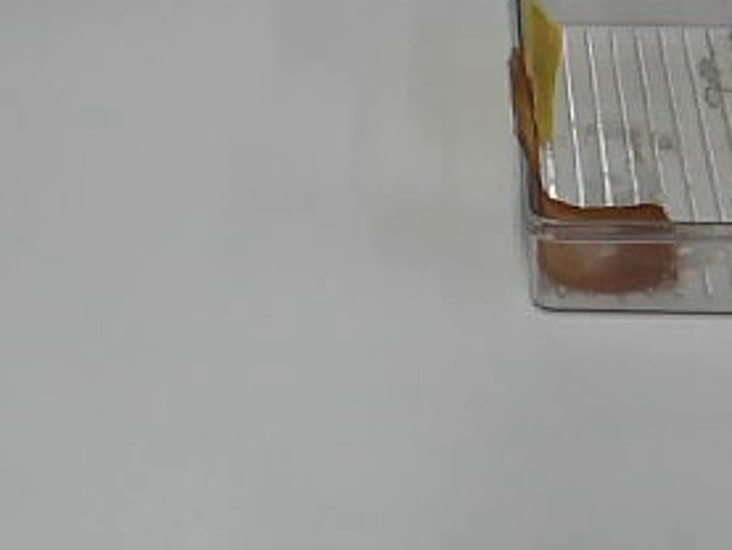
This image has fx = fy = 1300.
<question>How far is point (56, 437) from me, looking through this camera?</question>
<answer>From the viewpoint of this photo, point (56, 437) is 17 inches away.</answer>
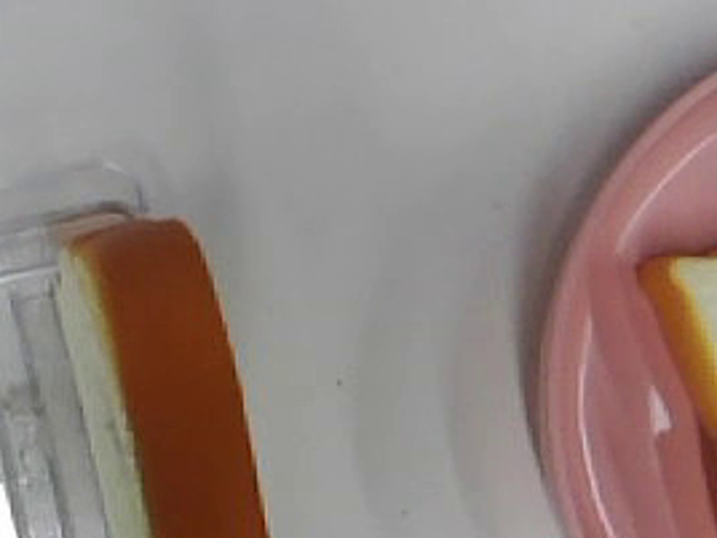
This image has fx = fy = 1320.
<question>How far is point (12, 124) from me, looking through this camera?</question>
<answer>From the viewpoint of this photo, point (12, 124) is 14 inches away.</answer>
